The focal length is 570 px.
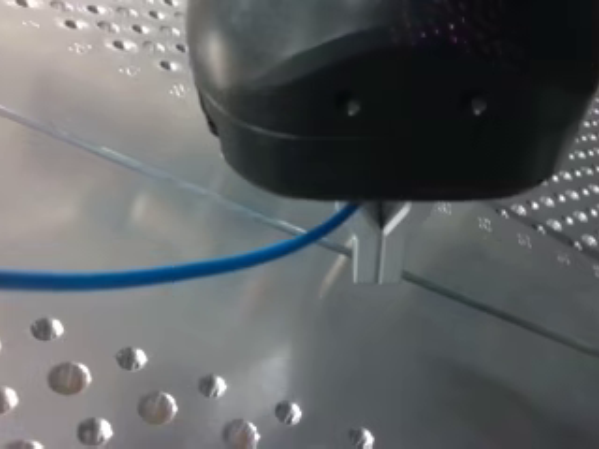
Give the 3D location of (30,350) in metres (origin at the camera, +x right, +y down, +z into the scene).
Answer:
(-0.059, 0.028, 0.130)

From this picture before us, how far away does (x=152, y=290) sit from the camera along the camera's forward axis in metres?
0.155

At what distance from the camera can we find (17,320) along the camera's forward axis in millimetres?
134

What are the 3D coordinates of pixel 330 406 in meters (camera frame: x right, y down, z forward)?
(0.008, 0.048, 0.147)

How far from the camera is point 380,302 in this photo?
18.4 centimetres

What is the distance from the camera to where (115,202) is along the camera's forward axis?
174mm

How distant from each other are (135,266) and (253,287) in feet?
0.109

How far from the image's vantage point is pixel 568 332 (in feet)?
0.685

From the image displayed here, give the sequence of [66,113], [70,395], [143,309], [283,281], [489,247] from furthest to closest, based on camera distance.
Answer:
[489,247], [66,113], [283,281], [143,309], [70,395]

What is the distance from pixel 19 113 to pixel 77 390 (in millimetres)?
102

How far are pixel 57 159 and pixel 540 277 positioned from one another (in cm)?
18.5

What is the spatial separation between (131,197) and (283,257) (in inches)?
1.96

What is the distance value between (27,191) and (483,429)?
14.5 centimetres

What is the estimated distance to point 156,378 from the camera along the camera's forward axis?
0.136 meters

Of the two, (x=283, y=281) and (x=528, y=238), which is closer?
(x=283, y=281)

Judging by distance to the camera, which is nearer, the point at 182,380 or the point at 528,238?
the point at 182,380

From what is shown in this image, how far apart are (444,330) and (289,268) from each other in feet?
0.182

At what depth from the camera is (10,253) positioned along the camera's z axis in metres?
0.148

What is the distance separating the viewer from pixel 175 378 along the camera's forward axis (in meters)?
0.137

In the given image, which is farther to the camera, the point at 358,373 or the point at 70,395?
the point at 358,373

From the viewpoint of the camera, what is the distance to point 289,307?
0.167m

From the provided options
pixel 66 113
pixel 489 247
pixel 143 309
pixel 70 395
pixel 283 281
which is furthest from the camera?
pixel 489 247

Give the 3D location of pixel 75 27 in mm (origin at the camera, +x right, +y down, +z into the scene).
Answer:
(-90, -80, 240)
